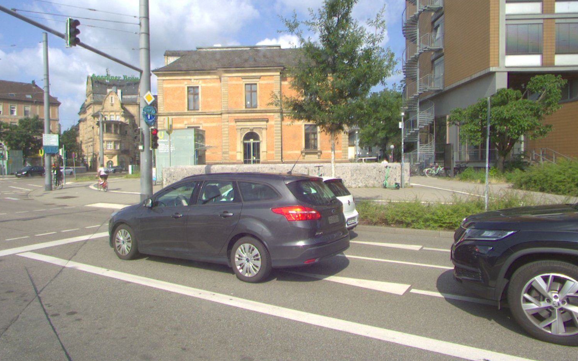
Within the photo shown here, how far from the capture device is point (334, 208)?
18.1 ft

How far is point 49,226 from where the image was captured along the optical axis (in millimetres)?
10166

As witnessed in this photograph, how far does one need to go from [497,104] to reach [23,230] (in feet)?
91.1

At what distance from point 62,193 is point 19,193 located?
3200 mm

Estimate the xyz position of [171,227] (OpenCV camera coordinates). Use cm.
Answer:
(-188, 72, 596)

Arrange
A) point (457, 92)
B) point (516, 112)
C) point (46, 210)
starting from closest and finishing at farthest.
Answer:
point (46, 210)
point (516, 112)
point (457, 92)

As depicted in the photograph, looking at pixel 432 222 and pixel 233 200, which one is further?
pixel 432 222

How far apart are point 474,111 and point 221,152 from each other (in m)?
23.6

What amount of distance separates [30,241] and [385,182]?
1668 centimetres

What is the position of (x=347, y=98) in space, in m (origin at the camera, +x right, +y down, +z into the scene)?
(1.75, -2.37, 11.53)

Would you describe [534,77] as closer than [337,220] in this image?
No

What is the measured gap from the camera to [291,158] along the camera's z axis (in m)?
39.8

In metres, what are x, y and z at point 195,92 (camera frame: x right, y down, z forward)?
(-10.01, -9.03, 39.56)

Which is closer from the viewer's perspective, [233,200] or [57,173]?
[233,200]

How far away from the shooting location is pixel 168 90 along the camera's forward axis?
39.2 meters

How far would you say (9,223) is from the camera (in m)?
10.7

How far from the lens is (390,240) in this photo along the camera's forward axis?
882 centimetres

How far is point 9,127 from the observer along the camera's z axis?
73.6 m

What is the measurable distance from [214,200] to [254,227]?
1349mm

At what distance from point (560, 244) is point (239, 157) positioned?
36204mm

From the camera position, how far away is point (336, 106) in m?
10.5

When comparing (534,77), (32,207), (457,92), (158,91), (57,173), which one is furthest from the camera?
(158,91)

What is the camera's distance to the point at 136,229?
6.34m
